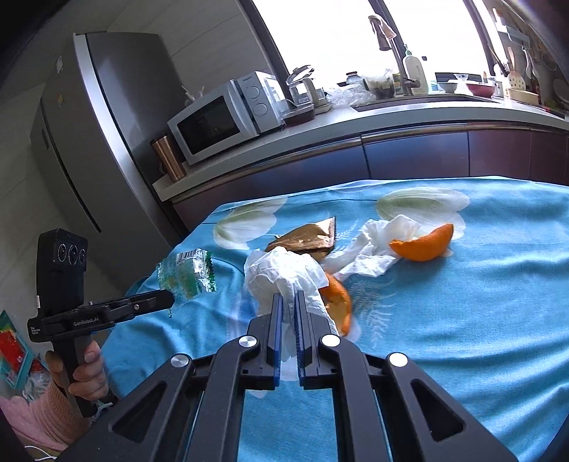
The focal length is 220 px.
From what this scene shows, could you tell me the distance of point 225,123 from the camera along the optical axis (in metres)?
0.708

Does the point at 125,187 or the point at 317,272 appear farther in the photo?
the point at 125,187

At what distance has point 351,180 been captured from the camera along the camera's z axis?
59.2cm

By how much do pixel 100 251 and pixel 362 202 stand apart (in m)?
1.412

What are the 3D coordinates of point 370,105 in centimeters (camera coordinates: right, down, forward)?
(34.9, -58.7, 72.1)

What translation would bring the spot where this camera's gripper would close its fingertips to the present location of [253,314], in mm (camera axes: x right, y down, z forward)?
(-36, 37, 97)

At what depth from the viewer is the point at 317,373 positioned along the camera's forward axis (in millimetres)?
64

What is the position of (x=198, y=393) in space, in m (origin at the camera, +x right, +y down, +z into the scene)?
(-0.032, 0.054, 0.062)

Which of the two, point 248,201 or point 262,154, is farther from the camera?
point 262,154

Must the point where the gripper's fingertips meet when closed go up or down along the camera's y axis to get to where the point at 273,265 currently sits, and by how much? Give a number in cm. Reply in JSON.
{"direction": "up", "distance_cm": 2.4}

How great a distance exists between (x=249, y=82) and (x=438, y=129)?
63.3 centimetres

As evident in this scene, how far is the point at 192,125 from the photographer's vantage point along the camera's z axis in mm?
744

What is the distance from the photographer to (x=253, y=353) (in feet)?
0.241

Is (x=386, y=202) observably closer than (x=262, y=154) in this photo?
Yes

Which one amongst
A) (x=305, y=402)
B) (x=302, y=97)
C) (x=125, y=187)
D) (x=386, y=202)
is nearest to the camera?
(x=305, y=402)

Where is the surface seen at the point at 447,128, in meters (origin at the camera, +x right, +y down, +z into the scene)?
(0.445, -0.325, 0.413)

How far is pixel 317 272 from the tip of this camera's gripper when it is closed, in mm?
33

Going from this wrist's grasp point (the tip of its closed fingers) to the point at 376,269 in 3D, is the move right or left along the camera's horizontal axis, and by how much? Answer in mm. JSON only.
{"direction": "right", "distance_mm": 80}

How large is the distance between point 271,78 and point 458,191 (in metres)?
0.874

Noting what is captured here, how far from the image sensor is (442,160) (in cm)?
47.2

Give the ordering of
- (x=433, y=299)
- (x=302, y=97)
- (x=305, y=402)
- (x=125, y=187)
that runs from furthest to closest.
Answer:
(x=302, y=97) → (x=125, y=187) → (x=433, y=299) → (x=305, y=402)

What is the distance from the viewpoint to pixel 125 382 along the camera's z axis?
192 mm

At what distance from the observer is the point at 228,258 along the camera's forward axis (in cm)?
32.8

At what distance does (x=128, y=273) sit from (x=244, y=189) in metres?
0.936

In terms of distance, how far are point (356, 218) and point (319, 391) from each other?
8.72 inches

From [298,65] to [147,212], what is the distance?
1.044 meters

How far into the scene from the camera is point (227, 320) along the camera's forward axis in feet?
0.758
